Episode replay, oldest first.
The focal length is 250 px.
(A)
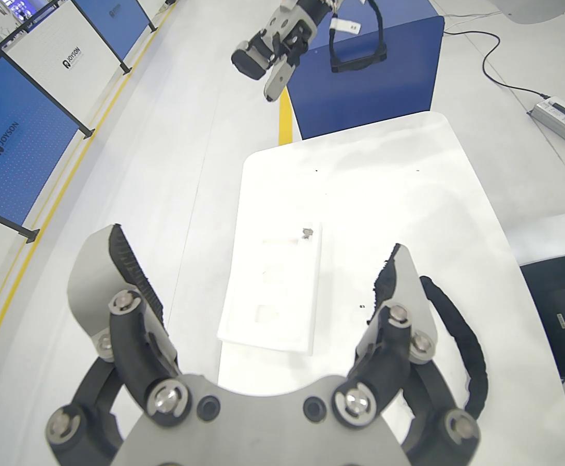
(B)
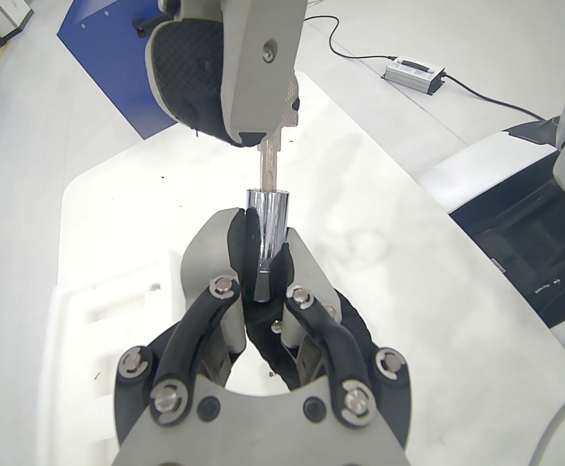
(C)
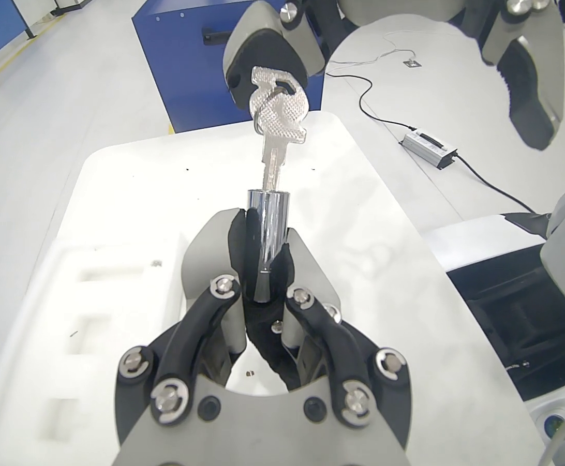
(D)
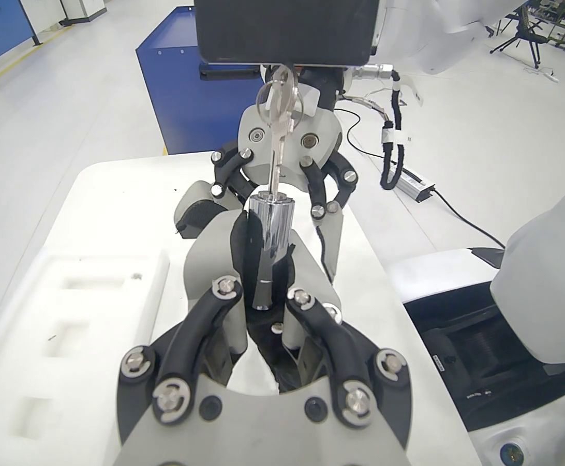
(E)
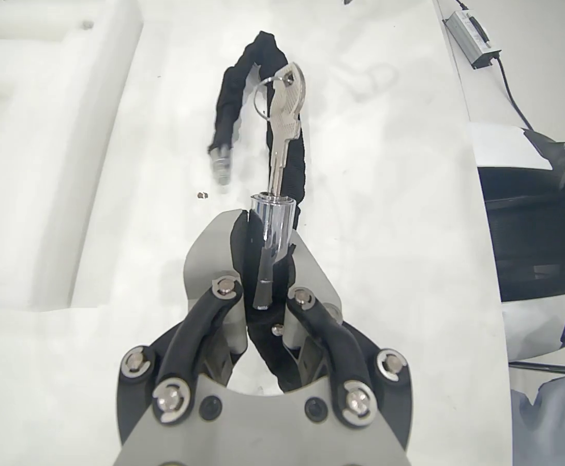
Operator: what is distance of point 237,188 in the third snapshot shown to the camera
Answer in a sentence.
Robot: Seen from the camera, point 237,188 in the third snapshot shown lies at a depth of 0.46 m.
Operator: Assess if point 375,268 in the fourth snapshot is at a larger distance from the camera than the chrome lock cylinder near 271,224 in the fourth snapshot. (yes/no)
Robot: yes
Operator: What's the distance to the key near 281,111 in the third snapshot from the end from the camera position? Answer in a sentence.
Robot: From the lens, the key near 281,111 in the third snapshot from the end is about 0.10 m away.
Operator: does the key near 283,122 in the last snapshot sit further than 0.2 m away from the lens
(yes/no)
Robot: no
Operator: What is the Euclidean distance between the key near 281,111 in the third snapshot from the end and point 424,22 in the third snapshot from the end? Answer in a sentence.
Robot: From the key near 281,111 in the third snapshot from the end to point 424,22 in the third snapshot from the end it is 4.01 m.
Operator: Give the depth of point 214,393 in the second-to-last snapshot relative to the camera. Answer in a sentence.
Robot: Looking through the camera, point 214,393 in the second-to-last snapshot is about 0.06 m away.
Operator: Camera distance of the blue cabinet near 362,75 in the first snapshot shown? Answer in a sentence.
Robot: From the lens, the blue cabinet near 362,75 in the first snapshot shown is about 0.69 m away.
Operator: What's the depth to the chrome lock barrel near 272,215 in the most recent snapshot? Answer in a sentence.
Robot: From where the picture was taken, the chrome lock barrel near 272,215 in the most recent snapshot is about 0.11 m away.
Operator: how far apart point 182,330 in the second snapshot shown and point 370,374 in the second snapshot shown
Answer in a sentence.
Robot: The actual distance between point 182,330 in the second snapshot shown and point 370,374 in the second snapshot shown is close to 0.06 m.
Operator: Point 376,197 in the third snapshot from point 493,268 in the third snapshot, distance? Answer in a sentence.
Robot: The actual distance between point 376,197 in the third snapshot and point 493,268 in the third snapshot is close to 0.48 m.
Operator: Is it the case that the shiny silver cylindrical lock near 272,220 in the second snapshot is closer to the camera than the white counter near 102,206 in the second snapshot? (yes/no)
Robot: yes
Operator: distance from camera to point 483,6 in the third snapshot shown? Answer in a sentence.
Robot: Point 483,6 in the third snapshot shown sits 0.09 m from the camera.
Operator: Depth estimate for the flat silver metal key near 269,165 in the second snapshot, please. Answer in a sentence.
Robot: The distance between the lens and the flat silver metal key near 269,165 in the second snapshot is 0.10 m.
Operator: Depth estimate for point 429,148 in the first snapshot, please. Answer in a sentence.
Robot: The z-distance from the camera to point 429,148 in the first snapshot is 0.65 m.
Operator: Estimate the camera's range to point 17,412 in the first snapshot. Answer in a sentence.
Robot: The z-distance from the camera to point 17,412 in the first snapshot is 1.23 m.
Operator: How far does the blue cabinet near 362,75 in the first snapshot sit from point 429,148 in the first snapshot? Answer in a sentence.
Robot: distance from point 429,148 in the first snapshot to the blue cabinet near 362,75 in the first snapshot is roughly 0.27 m
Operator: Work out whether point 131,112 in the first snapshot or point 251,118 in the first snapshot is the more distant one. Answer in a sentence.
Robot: Of point 131,112 in the first snapshot and point 251,118 in the first snapshot, the one farther from the camera is point 131,112 in the first snapshot.
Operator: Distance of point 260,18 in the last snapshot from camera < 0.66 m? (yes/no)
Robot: yes
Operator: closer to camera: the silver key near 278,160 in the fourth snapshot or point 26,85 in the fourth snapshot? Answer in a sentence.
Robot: Checking the silver key near 278,160 in the fourth snapshot against point 26,85 in the fourth snapshot, the one with less depth is the silver key near 278,160 in the fourth snapshot.
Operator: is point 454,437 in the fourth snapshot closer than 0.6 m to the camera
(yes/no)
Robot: yes
